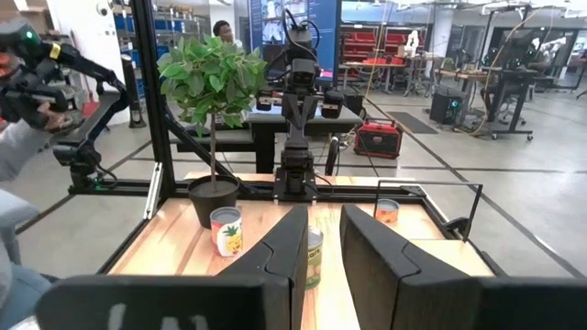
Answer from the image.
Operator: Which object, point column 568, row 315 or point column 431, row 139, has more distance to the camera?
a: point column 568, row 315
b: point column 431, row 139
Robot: b
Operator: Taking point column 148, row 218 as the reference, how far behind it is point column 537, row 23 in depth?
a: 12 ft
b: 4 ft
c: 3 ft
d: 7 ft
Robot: a
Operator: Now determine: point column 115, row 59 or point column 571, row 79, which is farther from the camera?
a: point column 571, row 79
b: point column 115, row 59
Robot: a
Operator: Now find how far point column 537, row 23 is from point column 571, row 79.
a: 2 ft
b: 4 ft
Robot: b
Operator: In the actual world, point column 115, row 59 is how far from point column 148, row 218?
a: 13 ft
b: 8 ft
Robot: a
